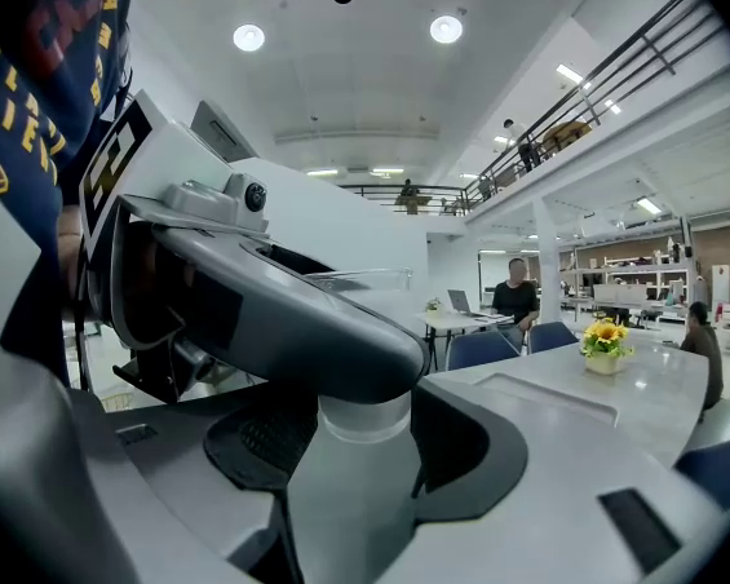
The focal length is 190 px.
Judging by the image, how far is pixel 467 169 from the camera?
16.836 ft

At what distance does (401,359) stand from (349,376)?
1.8cm

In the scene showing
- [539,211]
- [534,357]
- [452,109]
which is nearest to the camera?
[534,357]

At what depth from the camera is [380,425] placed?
68 millimetres

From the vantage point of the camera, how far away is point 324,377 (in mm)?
62

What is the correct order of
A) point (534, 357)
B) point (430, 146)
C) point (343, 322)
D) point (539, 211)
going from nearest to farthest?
point (343, 322) → point (534, 357) → point (539, 211) → point (430, 146)

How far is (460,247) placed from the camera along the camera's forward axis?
17.569 ft

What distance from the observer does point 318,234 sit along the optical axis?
2.691m

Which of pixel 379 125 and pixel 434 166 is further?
pixel 434 166

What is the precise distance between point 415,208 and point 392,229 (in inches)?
86.20

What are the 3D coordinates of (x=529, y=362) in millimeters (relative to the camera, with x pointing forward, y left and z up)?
(632, -655, -290)

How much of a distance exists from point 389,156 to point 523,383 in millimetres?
7036

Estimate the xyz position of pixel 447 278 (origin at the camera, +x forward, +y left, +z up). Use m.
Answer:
(5.293, -2.343, 0.369)

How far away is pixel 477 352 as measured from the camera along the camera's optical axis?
77.9 cm

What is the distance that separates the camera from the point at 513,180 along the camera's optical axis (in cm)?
301.9

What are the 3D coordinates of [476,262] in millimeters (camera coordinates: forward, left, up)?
(5407, -3356, 848)

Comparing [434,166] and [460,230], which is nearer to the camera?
[460,230]

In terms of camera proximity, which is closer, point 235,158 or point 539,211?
point 539,211

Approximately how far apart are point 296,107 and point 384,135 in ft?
8.499

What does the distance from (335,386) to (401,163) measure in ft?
24.481

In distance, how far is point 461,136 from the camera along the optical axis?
13.148 feet

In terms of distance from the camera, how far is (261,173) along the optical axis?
2.449m

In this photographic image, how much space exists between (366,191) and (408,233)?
2.305 meters
